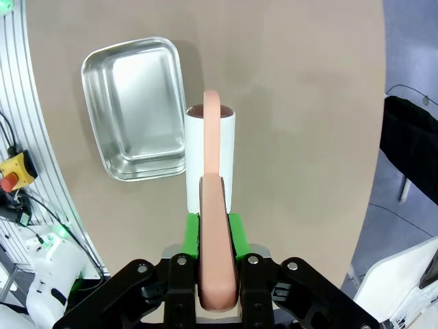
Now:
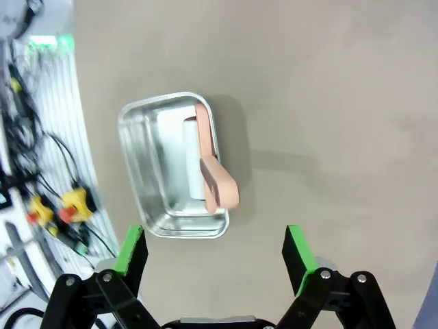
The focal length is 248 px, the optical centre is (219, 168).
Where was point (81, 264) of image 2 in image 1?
[23, 237]
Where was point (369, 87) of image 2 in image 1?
[310, 42]
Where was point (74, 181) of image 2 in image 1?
[10, 146]
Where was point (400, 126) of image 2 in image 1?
[334, 75]
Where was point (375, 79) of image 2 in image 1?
[315, 36]
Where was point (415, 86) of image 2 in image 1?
[349, 44]
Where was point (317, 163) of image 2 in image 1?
[263, 104]
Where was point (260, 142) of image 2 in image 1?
[213, 85]
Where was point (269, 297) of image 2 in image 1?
hidden
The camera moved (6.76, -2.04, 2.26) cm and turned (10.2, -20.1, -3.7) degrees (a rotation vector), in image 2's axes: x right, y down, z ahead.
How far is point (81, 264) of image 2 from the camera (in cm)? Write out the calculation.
In image 1: (23, 237)
Lens distortion: too large to triangulate
Depth by eye ≈ 73.0 cm
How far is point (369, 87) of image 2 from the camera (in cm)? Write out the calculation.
In image 1: (310, 42)
Lens distortion: too large to triangulate
Depth by eye ≈ 26.5 cm
